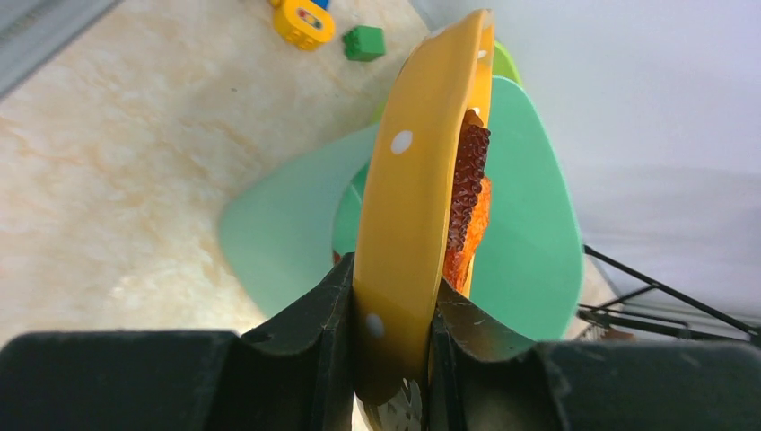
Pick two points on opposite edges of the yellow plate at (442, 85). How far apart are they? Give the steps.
Actual span ≈ 11.4 cm
Edge pixels: (368, 402), (456, 22)
Span in pixels = √((456 - 368)² + (402 - 22)²) = 390 px
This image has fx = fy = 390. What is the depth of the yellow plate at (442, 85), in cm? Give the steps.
Distance from the camera = focal length × actual span / span in pixels = 390 × 11.4 / 390 = 11.4 cm
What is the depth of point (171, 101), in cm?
36.9
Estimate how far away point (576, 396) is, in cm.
3.0
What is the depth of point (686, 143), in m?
0.579
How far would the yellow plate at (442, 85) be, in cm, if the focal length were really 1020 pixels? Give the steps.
Distance from the camera = focal length × actual span / span in pixels = 1020 × 11.4 / 390 = 29.8 cm
